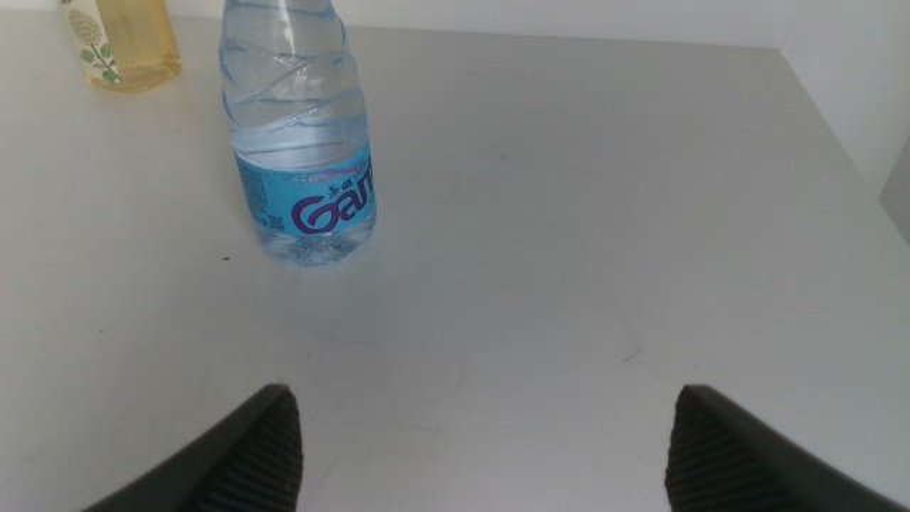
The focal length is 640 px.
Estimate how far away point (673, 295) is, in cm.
33.2
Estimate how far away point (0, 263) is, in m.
0.343
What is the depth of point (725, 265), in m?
0.352
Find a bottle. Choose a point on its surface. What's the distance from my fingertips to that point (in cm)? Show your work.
Where the fingertips would meet: pixel (490, 427), depth ≈ 11.9 cm
Bottle: pixel (295, 107), depth ≈ 27.9 cm
Forward = object depth − fingertip depth = 27.9 − 11.9 = 16.0 cm
Right of the fingertips ≈ -7.6 cm
Down from the fingertips ≈ -9.6 cm
Total distance = √(forward² + right² + down²) = √(16.0² + (-7.6)² + (-9.6)²) = 20.1 cm
